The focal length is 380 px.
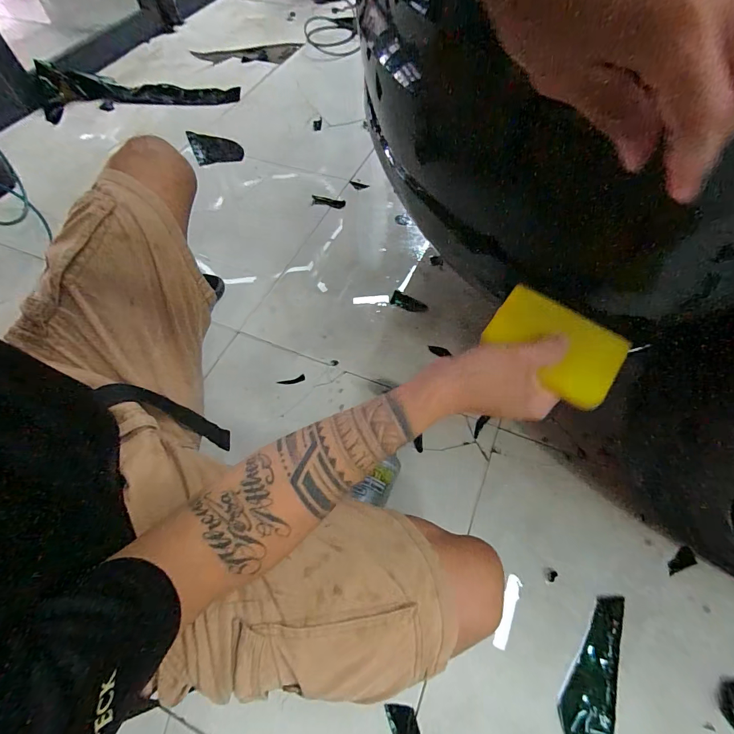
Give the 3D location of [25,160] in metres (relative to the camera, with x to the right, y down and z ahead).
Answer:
(-1.200, -0.723, 1.324)

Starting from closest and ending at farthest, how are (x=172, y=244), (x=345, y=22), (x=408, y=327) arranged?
(x=172, y=244) → (x=408, y=327) → (x=345, y=22)

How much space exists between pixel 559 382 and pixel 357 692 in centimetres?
33.1

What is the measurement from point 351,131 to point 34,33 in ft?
4.958

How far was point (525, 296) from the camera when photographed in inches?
12.65

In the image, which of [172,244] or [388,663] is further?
[172,244]

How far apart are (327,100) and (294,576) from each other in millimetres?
1533

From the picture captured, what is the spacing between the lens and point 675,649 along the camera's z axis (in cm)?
54.7

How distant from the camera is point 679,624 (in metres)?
0.562

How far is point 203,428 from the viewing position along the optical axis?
1.626 ft

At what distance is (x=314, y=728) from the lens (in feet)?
1.741

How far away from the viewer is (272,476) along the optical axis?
0.280 m

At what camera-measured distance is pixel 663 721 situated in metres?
0.506

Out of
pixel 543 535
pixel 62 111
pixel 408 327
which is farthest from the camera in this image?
pixel 62 111

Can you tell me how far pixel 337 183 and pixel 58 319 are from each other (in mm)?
909

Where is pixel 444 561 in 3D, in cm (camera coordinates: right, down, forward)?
(8.2, 20.6, 40.0)

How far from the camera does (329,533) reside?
0.394 m

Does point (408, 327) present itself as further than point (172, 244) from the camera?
Yes

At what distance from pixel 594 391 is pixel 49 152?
185.8 cm

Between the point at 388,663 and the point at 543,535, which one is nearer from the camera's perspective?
the point at 388,663

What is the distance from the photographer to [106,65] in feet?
5.010

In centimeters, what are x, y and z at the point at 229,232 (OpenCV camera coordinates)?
(-36.4, -35.6, 99.6)

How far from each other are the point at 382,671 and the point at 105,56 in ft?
7.499
